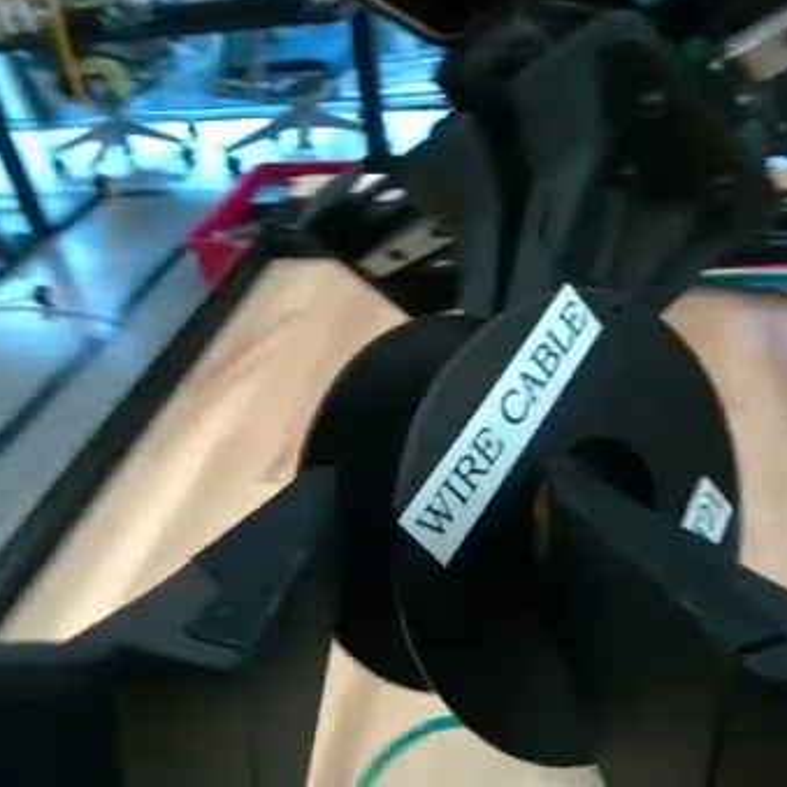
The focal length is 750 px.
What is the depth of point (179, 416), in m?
0.49
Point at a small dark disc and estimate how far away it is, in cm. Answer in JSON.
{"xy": [377, 393], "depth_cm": 11.7}
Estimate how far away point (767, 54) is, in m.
0.15
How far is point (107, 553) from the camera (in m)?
0.40
